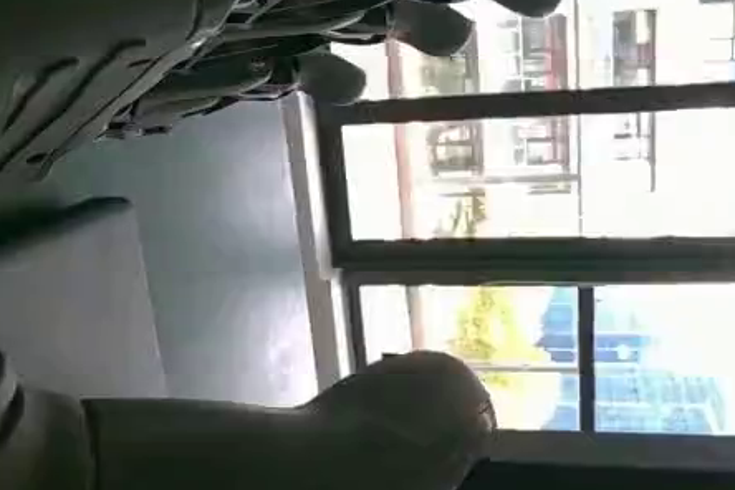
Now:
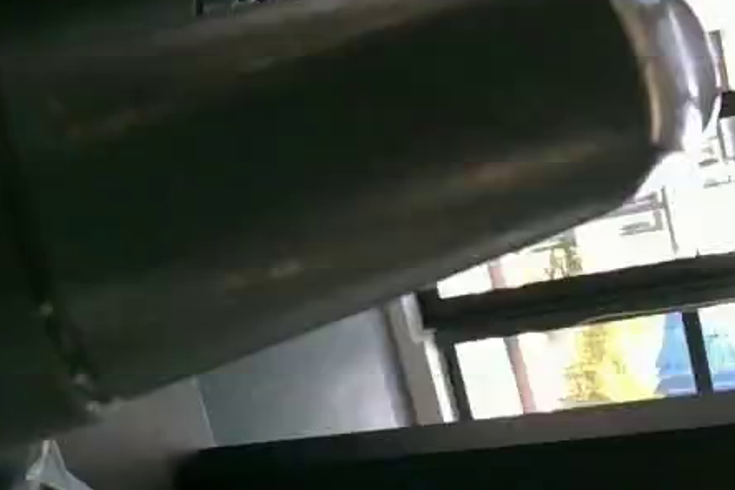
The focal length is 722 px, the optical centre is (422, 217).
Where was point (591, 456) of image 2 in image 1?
[524, 477]
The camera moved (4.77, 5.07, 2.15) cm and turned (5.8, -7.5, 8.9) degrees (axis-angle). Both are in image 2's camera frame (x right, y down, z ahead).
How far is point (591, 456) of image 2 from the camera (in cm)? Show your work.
Match in image 1: (524, 477)
Lens distortion: small
Corrected for the turn = (524, 477) rotated by (-5.8, 7.5, -8.9) degrees = (678, 544)
Parallax in y = 544 − 456 = 88 px
Pixels from centre = 544 − 217 = 327 px
Depth = (focal length × move down − pixels from centre × move ahead) / parallax = (722 × 5.07 − 327 × 2.15) / 88 = (3660.54 − 703.05) / 88 = 2957.49 / 88 = 33.6 cm
